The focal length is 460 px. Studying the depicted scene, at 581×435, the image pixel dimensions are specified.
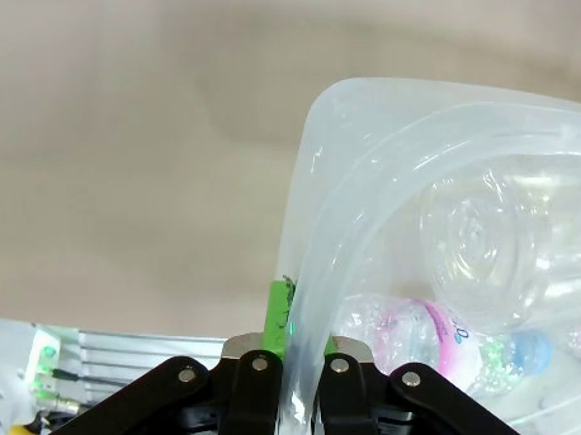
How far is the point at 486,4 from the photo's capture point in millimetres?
295

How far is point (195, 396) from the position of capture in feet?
0.326

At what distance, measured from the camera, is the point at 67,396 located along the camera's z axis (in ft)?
1.737

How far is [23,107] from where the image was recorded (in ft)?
0.885

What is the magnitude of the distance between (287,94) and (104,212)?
158 millimetres

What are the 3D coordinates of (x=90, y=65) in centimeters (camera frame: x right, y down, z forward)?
(-12.9, -9.8, 26.7)

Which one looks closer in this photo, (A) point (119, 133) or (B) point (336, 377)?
(B) point (336, 377)

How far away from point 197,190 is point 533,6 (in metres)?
0.300

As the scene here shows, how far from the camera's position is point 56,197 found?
0.307m

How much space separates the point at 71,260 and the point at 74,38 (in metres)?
0.172

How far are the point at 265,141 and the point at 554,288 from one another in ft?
0.710

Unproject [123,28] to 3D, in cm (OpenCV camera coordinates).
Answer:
(-10.5, -11.9, 26.1)

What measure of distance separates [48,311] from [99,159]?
0.505 feet

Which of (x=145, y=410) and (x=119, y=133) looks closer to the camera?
(x=145, y=410)

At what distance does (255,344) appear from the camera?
12.3cm

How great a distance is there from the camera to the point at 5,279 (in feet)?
1.087

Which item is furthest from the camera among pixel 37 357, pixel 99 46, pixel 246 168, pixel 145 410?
pixel 37 357

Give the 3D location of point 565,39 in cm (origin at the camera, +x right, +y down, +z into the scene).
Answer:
(23.4, -14.7, 32.0)

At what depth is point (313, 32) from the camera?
0.286 metres

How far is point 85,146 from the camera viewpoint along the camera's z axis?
11.54 inches

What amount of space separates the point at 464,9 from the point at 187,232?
266mm

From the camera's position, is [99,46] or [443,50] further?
[443,50]

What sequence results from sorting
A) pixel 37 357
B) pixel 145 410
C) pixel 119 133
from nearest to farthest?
pixel 145 410, pixel 119 133, pixel 37 357
